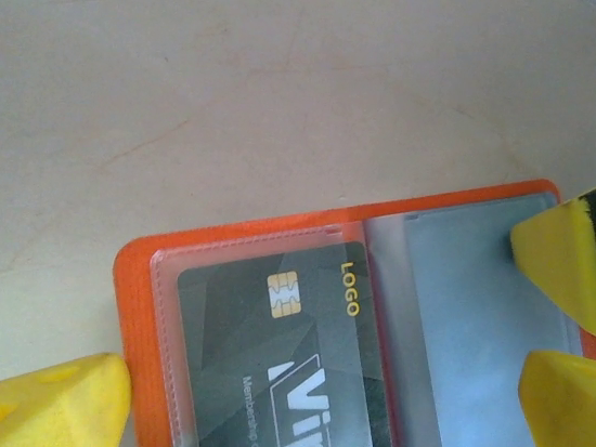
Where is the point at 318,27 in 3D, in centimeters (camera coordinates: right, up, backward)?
(0.6, 6.3, -13.5)

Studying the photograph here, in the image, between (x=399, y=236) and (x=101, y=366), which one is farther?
(x=399, y=236)

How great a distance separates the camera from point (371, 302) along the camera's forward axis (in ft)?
0.40

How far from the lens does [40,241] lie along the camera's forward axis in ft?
0.40

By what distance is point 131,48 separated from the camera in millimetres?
126

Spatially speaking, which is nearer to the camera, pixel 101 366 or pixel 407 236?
pixel 101 366

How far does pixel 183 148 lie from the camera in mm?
128

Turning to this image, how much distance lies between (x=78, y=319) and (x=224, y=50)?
90 millimetres

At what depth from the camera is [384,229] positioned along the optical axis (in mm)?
126

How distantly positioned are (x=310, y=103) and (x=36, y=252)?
9.0cm

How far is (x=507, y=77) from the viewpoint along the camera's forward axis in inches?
5.72

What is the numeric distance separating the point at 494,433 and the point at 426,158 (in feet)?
0.29

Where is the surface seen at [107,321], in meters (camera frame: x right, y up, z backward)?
(-0.054, -0.028, -0.123)

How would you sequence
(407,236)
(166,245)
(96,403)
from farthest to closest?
(407,236)
(166,245)
(96,403)

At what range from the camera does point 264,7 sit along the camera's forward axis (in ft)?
0.43

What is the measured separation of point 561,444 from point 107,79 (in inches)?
5.58

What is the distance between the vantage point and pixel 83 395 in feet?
0.27

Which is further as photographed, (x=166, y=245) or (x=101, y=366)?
(x=166, y=245)

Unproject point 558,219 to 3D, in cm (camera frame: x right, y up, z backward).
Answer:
(6.7, 0.1, -10.5)

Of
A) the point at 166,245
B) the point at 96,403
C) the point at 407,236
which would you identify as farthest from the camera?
the point at 407,236

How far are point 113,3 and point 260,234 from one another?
82 mm

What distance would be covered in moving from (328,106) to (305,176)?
0.02 m

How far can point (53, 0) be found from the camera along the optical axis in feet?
0.40
